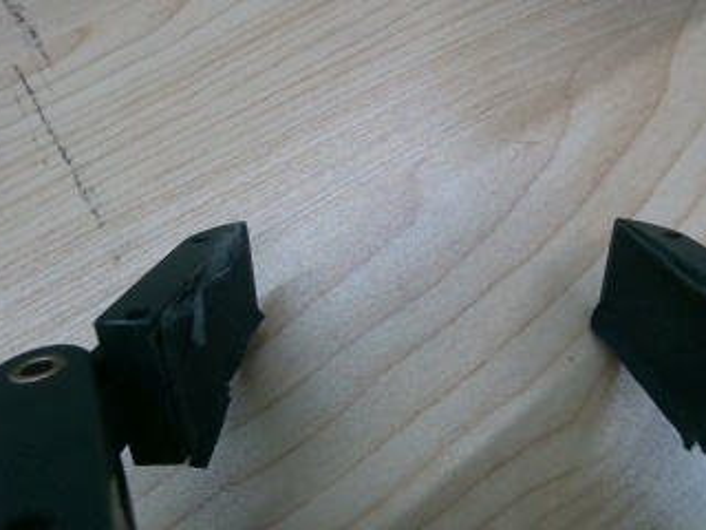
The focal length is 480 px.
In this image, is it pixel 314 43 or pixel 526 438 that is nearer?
pixel 526 438

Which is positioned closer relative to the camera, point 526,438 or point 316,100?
point 526,438

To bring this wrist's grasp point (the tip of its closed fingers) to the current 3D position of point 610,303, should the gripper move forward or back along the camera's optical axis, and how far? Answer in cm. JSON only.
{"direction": "back", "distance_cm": 2.0}

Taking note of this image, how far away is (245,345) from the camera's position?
10.1 centimetres

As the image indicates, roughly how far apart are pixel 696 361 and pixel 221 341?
73mm

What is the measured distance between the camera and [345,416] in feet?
0.327

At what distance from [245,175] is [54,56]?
0.241 ft

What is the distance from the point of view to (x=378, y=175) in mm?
123

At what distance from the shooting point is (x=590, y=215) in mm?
114

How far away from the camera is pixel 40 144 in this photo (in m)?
0.134

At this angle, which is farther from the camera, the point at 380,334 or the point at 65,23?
the point at 65,23

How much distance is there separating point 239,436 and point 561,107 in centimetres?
11.7

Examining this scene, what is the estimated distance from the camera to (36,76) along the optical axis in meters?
0.144

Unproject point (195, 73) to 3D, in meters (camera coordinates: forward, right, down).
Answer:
(0.141, -0.045, -0.055)

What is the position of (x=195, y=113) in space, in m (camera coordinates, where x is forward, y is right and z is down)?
(0.135, -0.043, -0.041)

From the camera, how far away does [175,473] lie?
0.321ft

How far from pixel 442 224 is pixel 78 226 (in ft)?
0.291

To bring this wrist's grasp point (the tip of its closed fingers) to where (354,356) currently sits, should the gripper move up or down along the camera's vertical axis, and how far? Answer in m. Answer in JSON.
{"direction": "down", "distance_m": 0.024}

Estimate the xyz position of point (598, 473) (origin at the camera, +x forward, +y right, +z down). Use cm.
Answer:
(9.1, 4.9, 4.2)

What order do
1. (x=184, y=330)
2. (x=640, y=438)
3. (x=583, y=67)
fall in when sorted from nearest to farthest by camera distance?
(x=184, y=330), (x=640, y=438), (x=583, y=67)

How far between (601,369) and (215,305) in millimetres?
80

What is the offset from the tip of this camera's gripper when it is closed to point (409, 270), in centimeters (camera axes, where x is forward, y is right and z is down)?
(0.5, -0.1, 0.6)

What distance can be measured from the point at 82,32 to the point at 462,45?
0.114m

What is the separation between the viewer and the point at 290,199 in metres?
0.122

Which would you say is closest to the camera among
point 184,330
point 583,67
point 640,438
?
point 184,330

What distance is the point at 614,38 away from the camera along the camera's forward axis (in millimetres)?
138

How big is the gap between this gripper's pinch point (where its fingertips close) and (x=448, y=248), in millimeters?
11
